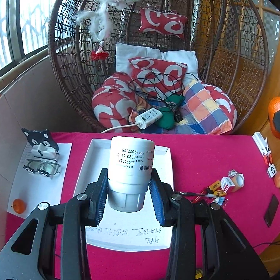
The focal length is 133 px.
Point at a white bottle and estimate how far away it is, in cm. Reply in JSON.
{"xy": [131, 163], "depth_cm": 9.3}
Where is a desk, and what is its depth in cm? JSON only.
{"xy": [205, 154], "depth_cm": 44.1}
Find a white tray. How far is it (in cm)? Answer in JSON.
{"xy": [91, 159], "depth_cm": 40.0}
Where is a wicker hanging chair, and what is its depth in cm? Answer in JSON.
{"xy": [227, 64], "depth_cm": 54.8}
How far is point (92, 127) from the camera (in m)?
0.484
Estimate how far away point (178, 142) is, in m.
0.476
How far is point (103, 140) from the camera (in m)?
0.417
